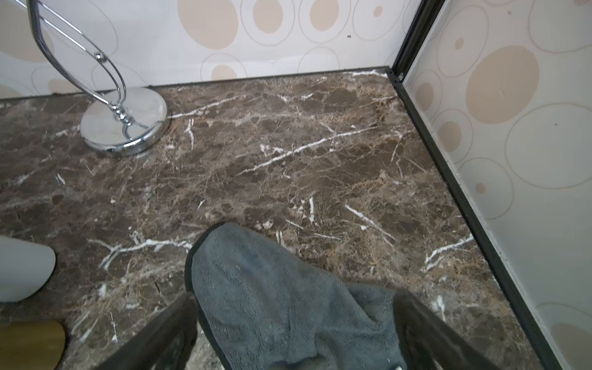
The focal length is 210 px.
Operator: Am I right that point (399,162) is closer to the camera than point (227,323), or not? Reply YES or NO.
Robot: NO.
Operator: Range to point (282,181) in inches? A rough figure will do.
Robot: 14
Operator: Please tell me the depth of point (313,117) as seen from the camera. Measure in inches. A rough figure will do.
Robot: 16
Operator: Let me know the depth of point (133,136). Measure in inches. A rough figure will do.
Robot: 14
